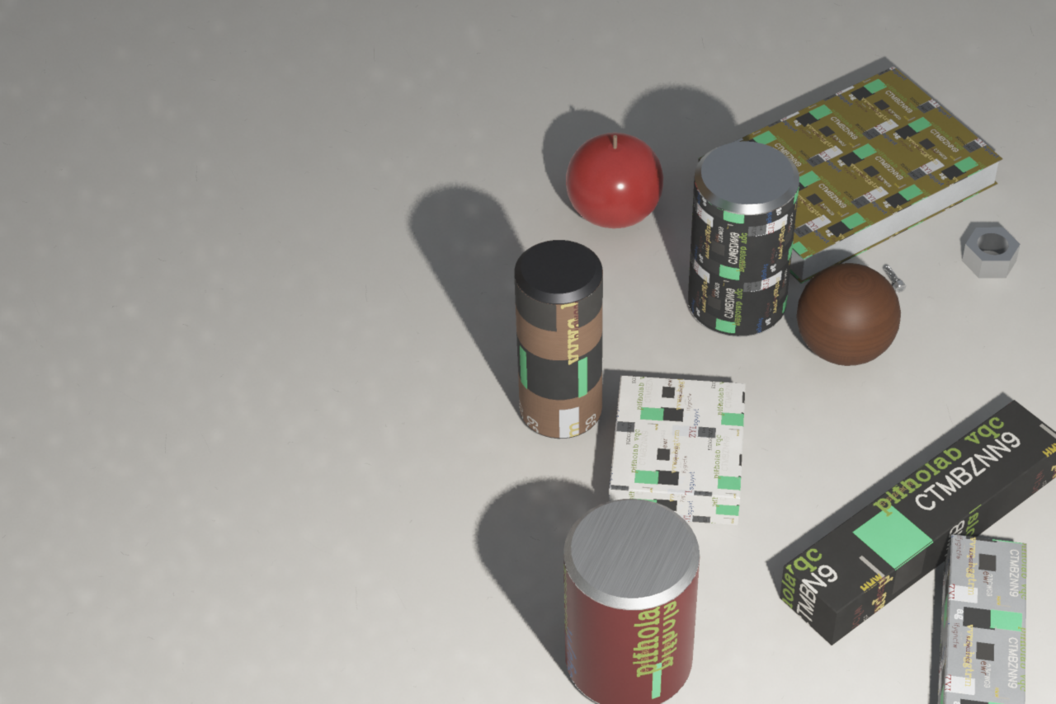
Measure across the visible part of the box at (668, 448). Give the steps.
Real size ≈ 7.8 cm
Edges: (614, 445), (741, 454)
Apparent size = √((741 − 614)² + (454 − 445)²) = 127 px
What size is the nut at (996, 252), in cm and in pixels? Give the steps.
Real size ≈ 3.6 cm
Edges: (964, 252), (1017, 252)
Apparent size = 1017 − 964 = 53 px
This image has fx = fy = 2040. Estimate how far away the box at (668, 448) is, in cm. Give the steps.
Distance from the camera = focal length × real size ÷ apparent size = 2040 × 7.8 ÷ 127 = 125.3 cm
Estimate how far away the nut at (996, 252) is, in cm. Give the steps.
Distance from the camera = focal length × real size ÷ apparent size = 2040 × 3.6 ÷ 53 = 138.6 cm
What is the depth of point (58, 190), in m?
1.461
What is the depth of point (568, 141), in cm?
148.3
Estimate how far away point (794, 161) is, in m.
1.428
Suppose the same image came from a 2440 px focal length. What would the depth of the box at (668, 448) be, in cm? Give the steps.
Distance from the camera = focal length × real size ÷ apparent size = 2440 × 7.8 ÷ 127 = 149.9 cm
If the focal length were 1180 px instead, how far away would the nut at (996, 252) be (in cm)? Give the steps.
Distance from the camera = focal length × real size ÷ apparent size = 1180 × 3.6 ÷ 53 = 80.2 cm
